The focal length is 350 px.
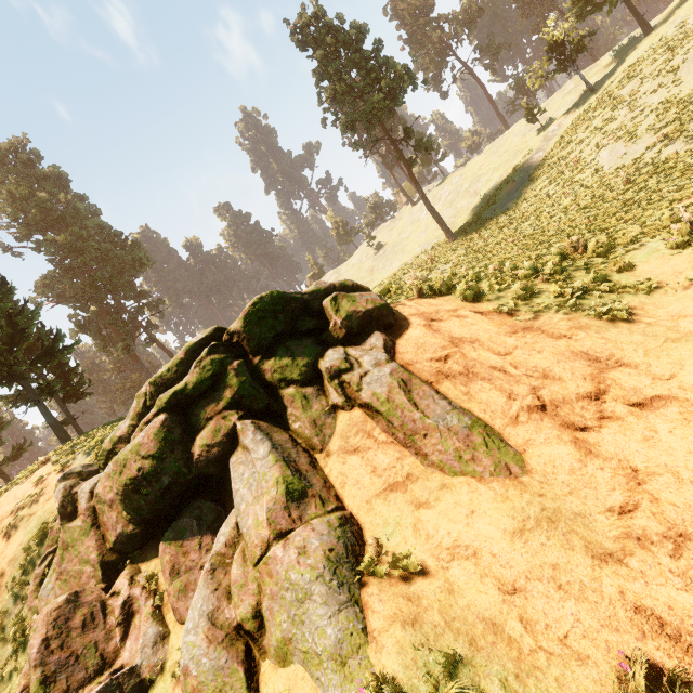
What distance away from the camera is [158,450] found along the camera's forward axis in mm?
7828

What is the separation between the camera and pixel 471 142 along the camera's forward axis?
3056 inches

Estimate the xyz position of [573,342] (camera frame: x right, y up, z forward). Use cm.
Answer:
(482, 8, 736)

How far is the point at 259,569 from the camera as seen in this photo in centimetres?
570

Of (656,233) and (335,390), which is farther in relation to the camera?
(656,233)

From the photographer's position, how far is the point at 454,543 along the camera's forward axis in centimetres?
516

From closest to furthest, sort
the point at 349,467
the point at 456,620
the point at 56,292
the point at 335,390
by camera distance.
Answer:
the point at 456,620 < the point at 349,467 < the point at 335,390 < the point at 56,292

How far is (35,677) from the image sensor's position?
6.80 m

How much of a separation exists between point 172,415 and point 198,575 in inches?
140

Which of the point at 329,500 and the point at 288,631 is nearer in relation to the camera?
the point at 288,631

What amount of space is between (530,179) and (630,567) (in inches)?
1251

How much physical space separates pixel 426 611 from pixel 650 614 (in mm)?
2494

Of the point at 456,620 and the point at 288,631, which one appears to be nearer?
the point at 456,620

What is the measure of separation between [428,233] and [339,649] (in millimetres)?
43123

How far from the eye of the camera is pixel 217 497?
8594mm

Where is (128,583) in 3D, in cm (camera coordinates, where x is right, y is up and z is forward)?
(-521, -565, 827)

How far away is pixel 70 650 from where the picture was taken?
719cm

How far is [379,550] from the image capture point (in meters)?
5.61

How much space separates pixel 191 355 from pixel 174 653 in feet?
20.4

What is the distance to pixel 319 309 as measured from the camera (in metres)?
9.34

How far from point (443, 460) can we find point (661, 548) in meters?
2.92

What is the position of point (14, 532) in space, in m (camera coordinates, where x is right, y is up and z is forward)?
(-10.71, -5.99, 11.18)

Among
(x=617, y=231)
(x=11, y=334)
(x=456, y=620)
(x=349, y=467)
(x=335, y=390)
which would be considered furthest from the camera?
(x=11, y=334)
